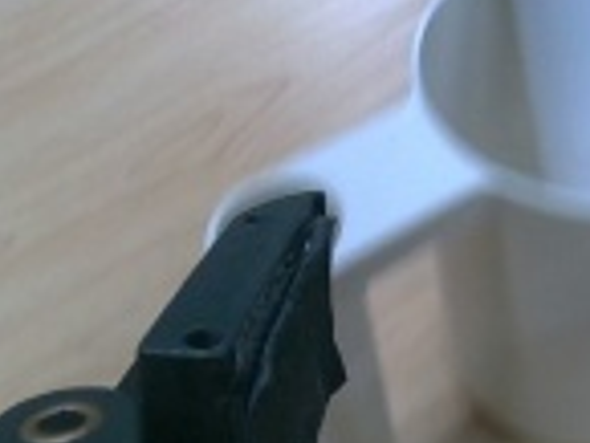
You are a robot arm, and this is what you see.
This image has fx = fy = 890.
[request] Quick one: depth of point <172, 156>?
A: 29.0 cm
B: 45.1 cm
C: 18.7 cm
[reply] A
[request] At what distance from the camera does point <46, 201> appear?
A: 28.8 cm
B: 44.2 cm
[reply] A
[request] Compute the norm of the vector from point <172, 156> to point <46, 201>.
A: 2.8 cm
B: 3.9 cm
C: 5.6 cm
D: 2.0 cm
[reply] B
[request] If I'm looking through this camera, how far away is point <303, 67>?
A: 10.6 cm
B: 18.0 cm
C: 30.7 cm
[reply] C
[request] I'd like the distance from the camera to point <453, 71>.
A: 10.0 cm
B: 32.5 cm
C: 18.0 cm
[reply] C
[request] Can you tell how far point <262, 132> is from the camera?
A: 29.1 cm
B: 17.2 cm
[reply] A
